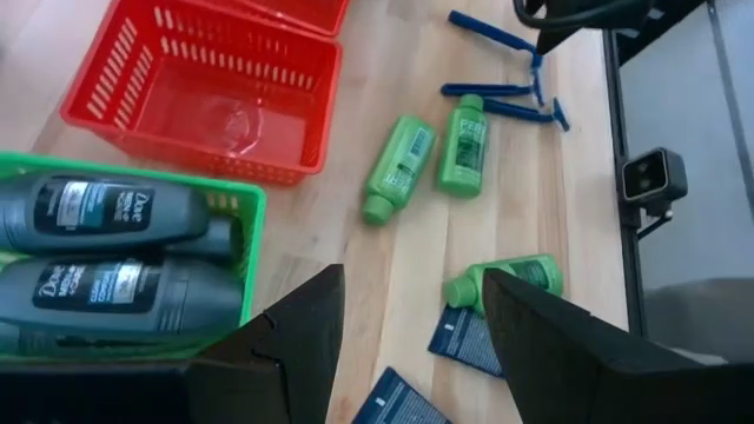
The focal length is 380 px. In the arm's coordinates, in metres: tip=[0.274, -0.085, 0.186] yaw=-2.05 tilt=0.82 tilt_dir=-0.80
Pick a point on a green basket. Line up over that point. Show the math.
Green basket: at (233, 198)
Going straight down, the gripper lands at: (312, 341)
Offset right in the picture ≈ -0.063 m
Offset up in the picture ≈ 0.076 m
Picture right, in the arm's axes = (cos(yaw), sin(yaw)) = (cos(-2.05), sin(-2.05)) = (-0.461, -0.887)
Picture up, in the arm's axes = (-sin(yaw), cos(yaw)) = (0.887, -0.461)
Move = offset right * picture right + offset up * picture up = -0.063 * (-0.461, -0.887) + 0.076 * (0.887, -0.461) = (0.096, 0.021) m
Target = tip + move = (0.274, -0.085) + (0.096, 0.021) = (0.370, -0.064) m
Length of the move = sqrt(0.096^2 + 0.021^2) = 0.098 m
Lined up before moving (within 0.02 m)? 0.098 >= 0.02, so no
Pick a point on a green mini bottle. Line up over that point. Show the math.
Green mini bottle: at (391, 183)
Going straight down, the gripper lands at: (312, 341)
Offset right in the picture ≈ 0.046 m
Offset up in the picture ≈ 0.115 m
Picture right, in the arm's axes = (cos(yaw), sin(yaw)) = (cos(-2.05), sin(-2.05)) = (-0.461, -0.887)
Picture up, in the arm's axes = (-sin(yaw), cos(yaw)) = (0.887, -0.461)
Move = offset right * picture right + offset up * picture up = 0.046 * (-0.461, -0.887) + 0.115 * (0.887, -0.461) = (0.081, -0.094) m
Target = tip + move = (0.274, -0.085) + (0.081, -0.094) = (0.355, -0.179) m
Length of the move = sqrt(0.081^2 + (-0.094)^2) = 0.124 m
Lined up before moving (within 0.02 m)? 0.124 >= 0.02, so no
